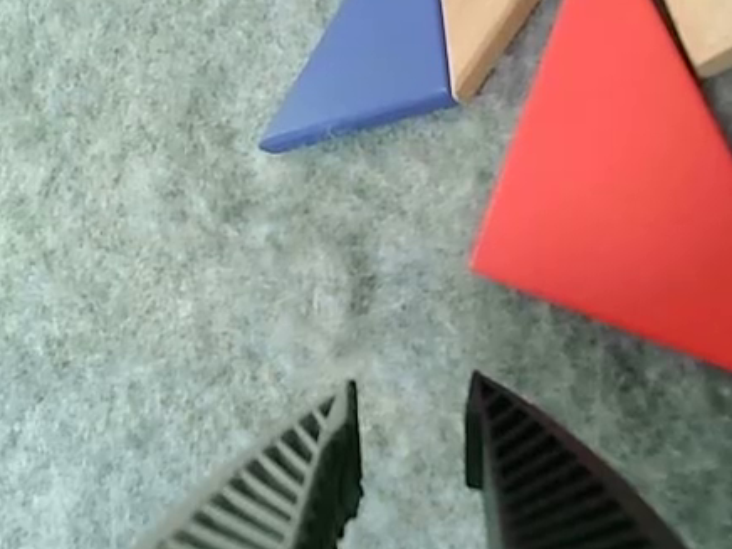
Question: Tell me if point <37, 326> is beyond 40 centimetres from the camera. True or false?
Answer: false

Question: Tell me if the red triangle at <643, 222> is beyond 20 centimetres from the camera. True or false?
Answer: false

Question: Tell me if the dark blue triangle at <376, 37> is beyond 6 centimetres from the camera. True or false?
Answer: true

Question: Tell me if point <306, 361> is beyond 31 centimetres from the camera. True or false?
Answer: false

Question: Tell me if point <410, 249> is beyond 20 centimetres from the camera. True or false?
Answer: false

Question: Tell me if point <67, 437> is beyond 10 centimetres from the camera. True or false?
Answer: true

